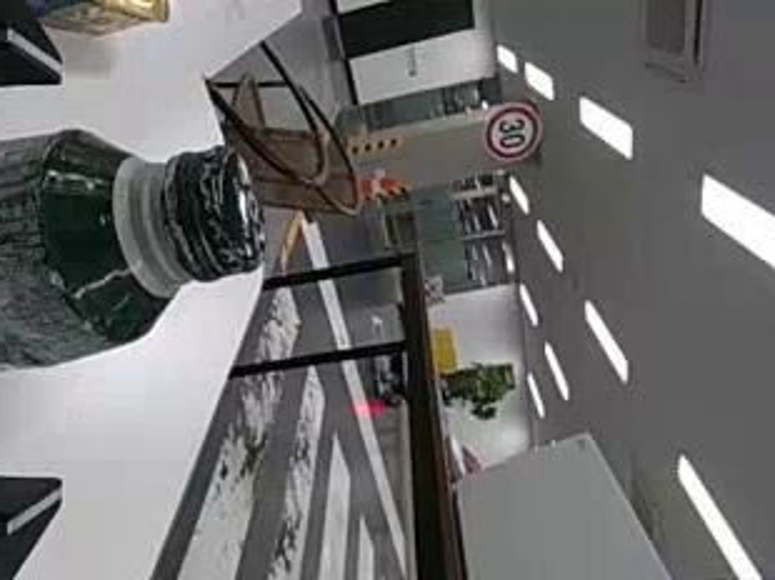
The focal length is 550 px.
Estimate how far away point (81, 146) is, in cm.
15.0
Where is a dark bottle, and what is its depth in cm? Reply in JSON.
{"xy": [43, 236], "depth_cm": 13.6}
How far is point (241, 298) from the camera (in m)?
0.533
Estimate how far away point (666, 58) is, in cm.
343.5
